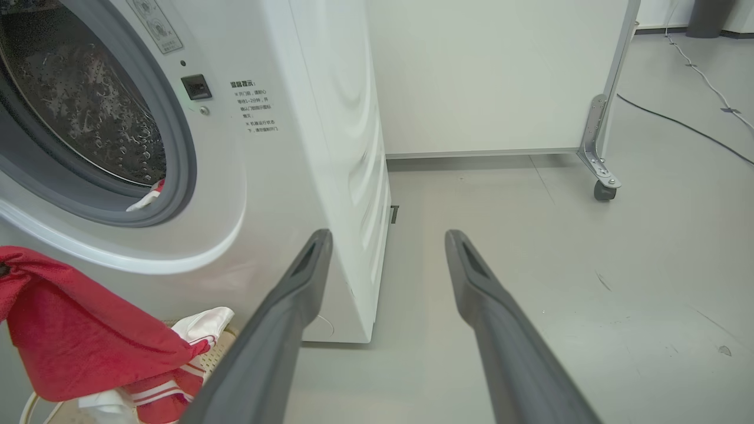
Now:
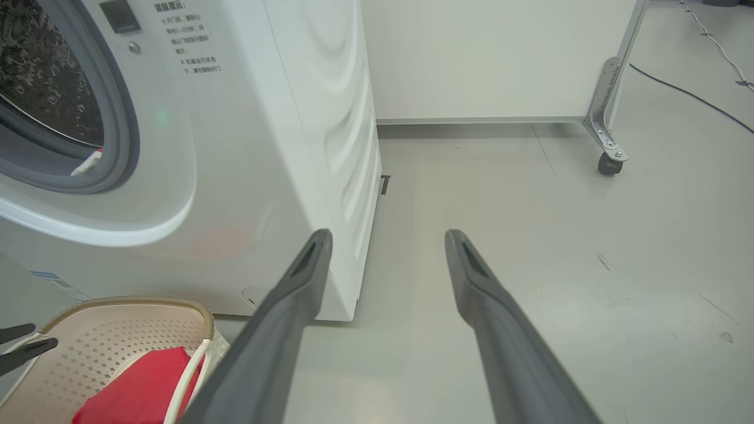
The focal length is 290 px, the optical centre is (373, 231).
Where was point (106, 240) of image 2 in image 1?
[151, 268]
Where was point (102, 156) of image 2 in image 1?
[160, 195]
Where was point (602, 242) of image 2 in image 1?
[602, 264]
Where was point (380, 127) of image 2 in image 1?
[389, 161]
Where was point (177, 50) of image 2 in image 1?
[244, 115]
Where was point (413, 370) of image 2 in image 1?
[429, 388]
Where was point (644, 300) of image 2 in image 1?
[645, 316]
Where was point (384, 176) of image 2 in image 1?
[393, 206]
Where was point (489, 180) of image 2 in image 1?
[492, 208]
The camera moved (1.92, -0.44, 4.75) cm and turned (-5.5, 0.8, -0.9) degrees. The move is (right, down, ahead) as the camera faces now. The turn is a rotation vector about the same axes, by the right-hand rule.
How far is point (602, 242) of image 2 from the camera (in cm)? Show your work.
Match in image 1: (602, 264)
Lens distortion: small
With the camera's turn undone = (602, 264) rotated by (5.5, -0.8, 0.9) degrees = (594, 239)
Disparity in x = 594 − 602 = -8 px, too small to triangulate
Depth by eye ≈ 57.8 cm
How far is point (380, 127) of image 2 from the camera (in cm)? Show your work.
Match in image 1: (389, 161)
Lens distortion: small
With the camera's turn undone = (389, 161) rotated by (5.5, -0.8, 0.9) degrees = (387, 131)
Disparity in x = 387 − 380 = 7 px, too small to triangulate
Depth by eye ≈ 101.2 cm
